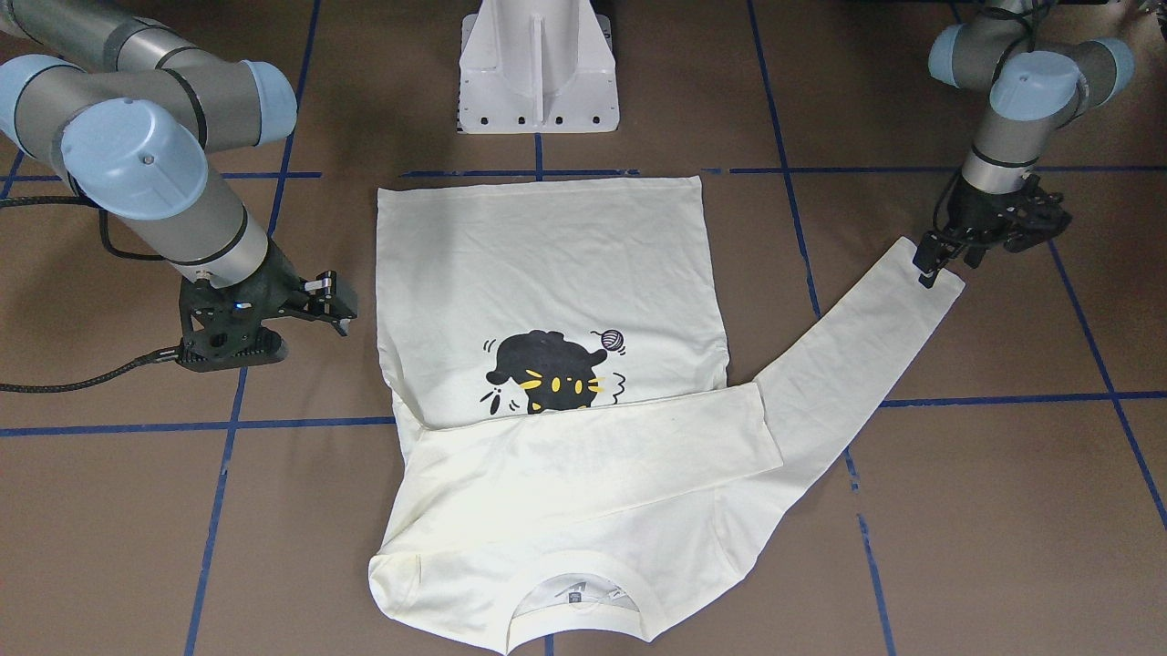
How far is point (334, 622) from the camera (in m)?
0.72
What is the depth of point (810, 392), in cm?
86.6
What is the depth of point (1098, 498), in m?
0.82
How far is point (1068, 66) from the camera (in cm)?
68.4
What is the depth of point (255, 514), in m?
0.77
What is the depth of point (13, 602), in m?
0.72
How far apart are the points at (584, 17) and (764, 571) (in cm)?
83.3
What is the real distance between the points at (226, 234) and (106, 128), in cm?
10.3
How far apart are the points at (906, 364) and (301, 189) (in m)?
0.93
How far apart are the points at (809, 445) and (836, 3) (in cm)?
87.7
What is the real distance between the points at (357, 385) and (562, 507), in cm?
31.9
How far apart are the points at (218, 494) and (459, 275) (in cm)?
41.5
